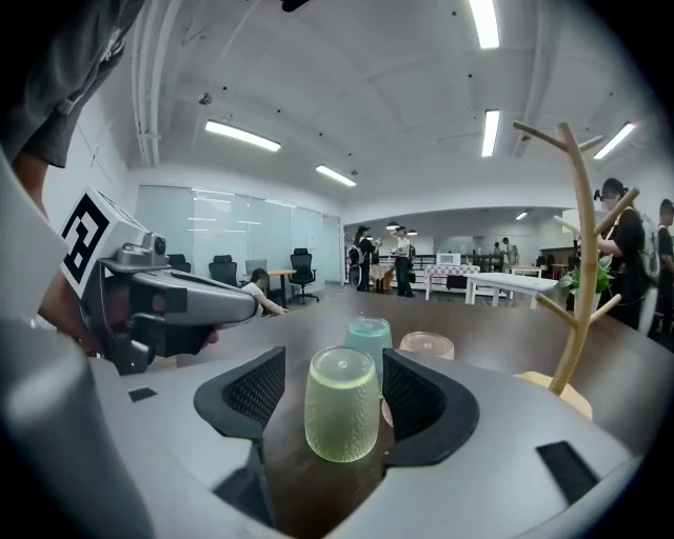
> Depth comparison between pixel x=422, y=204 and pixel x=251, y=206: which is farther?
Pixel x=422, y=204
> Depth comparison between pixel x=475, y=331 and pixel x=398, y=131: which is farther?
Pixel x=398, y=131
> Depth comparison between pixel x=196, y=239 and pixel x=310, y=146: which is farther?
Pixel x=310, y=146
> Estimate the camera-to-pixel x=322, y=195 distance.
Roughly 456 cm
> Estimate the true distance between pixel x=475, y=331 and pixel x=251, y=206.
Roughly 383 cm
